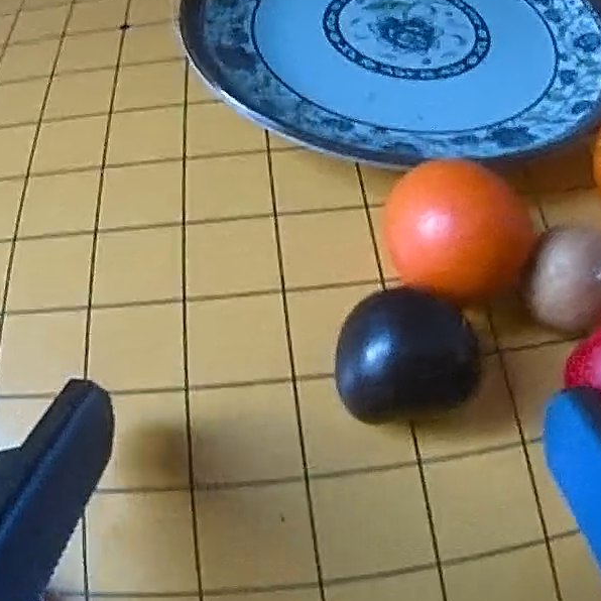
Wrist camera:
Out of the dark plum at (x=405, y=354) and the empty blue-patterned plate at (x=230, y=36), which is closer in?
dark plum

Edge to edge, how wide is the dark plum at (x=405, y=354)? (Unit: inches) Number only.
1.1

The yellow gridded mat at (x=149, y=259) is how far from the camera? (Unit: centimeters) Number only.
14.9

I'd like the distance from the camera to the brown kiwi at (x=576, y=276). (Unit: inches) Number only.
4.9

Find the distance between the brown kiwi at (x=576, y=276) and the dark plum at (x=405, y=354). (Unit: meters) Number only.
0.043

